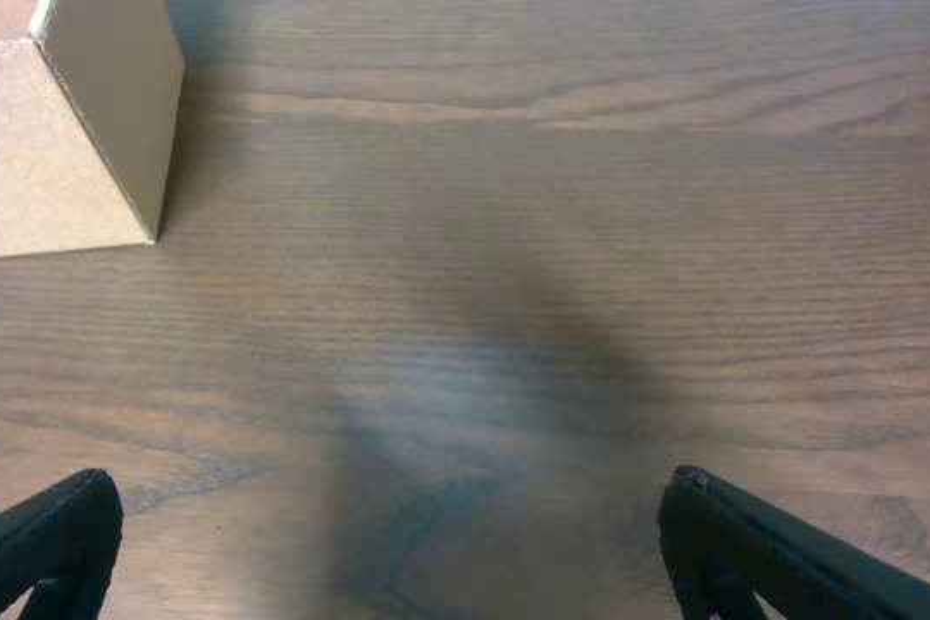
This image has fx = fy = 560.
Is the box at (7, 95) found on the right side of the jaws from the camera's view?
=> No
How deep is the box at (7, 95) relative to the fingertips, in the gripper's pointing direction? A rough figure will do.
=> Approx. 0.12 m.
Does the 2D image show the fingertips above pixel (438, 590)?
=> Yes.
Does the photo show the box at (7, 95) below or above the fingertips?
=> Above.
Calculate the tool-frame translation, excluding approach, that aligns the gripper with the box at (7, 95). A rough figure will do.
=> 0.12 m left, 0.06 m up.
